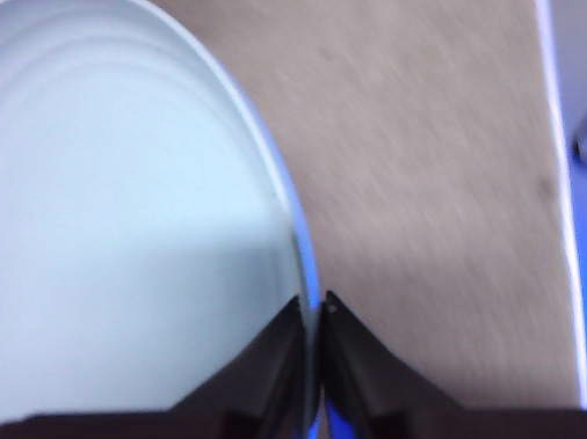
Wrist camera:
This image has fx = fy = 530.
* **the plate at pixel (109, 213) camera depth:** 18.3 centimetres
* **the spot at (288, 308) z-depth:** 11.8 centimetres
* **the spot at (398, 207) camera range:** 28.8 centimetres
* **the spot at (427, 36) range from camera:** 30.7 centimetres
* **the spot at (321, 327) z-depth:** 11.5 centimetres
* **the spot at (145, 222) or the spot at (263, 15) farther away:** The spot at (263, 15)
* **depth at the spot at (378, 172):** 29.9 centimetres
